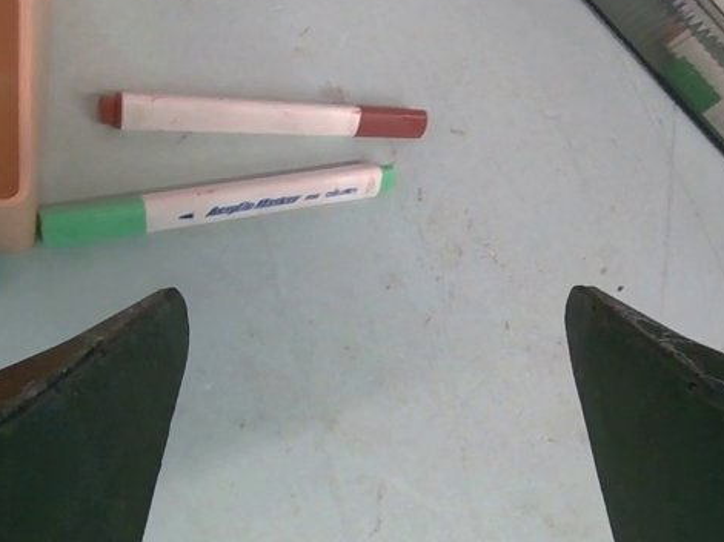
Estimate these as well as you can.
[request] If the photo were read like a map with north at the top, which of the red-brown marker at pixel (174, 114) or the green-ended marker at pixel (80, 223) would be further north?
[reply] The red-brown marker.
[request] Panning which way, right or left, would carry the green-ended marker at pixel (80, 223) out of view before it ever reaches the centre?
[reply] Right.
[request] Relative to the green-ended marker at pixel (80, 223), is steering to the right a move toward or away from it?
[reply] Away from.
